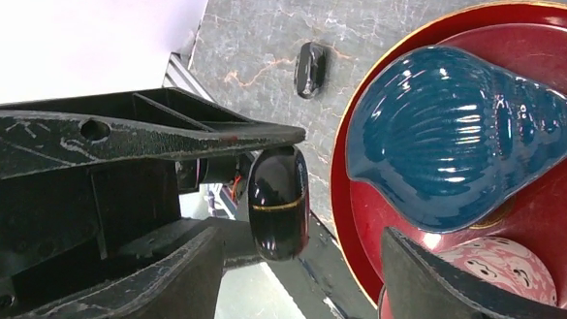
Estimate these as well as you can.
Along the approach vector, what's the offset from the TCP to the red plate at (559, 45) in cm? Just the number. 18.0
You're trying to reach the red plate at (559, 45). Move left or right? right
